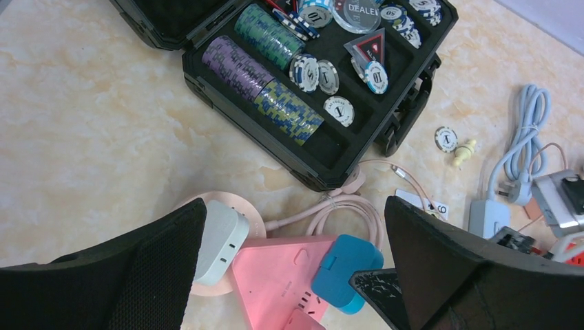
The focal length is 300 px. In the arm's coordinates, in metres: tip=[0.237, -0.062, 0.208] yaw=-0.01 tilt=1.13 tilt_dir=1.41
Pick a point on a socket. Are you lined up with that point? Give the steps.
Socket: pixel (275, 276)
Spot straight below the gripper: (246, 220)
Offset right in the picture ≈ 0.026 m
Offset up in the picture ≈ -0.053 m
Picture right, in the arm's axes = (cos(yaw), sin(yaw)) = (cos(-0.01), sin(-0.01)) = (1.000, -0.010)
Picture up, in the arm's axes = (-sin(yaw), cos(yaw)) = (0.010, 1.000)
Move = offset right * picture right + offset up * picture up = 0.026 * (1.000, -0.010) + (-0.053) * (0.010, 1.000) = (0.025, -0.053) m
New position = tip + move = (0.237, -0.062) + (0.025, -0.053) = (0.262, -0.115) m
Length of the move = sqrt(0.025^2 + (-0.053)^2) = 0.059 m
Lined up (within 0.02 m)? 0.059 >= 0.02, so no
